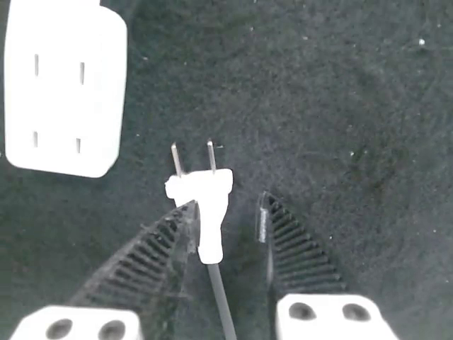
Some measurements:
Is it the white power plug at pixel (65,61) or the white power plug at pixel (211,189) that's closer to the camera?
The white power plug at pixel (65,61).

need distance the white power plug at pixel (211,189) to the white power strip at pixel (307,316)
0.057 meters.

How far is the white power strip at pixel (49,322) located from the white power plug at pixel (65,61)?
0.066 meters.

